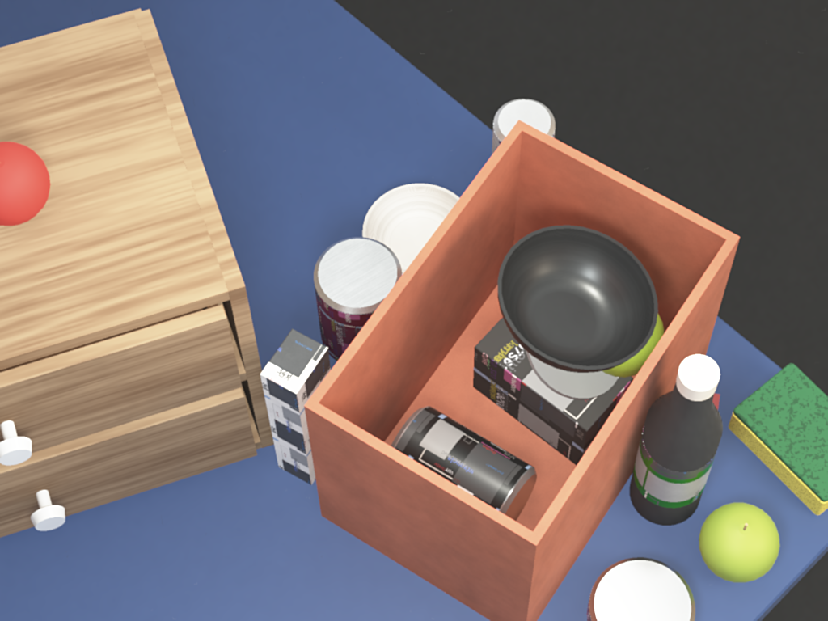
Input: The sponge at <789, 433> — depth, in m?
Output: 1.52 m.
Input: Work out how far the can at <352, 288> is from the bottle at <678, 445>. [m]
Output: 0.30 m.
Input: Range to the bottle at <678, 445>, in m?
Output: 1.39 m.
Input: distance from the bowl at <576, 298> to the point at <797, 589>, in m?
Output: 0.90 m.
Input: What depth would a depth sensor at the camera report for the can at <352, 288>, in m?
Output: 1.50 m.
Input: Can you estimate how far the point at <787, 563> is from the sponge at <789, 433>, in m?
Output: 0.11 m.
Input: What's farther from the viewpoint: the point at <161, 122> or the point at <797, 589>?
Output: The point at <797, 589>.
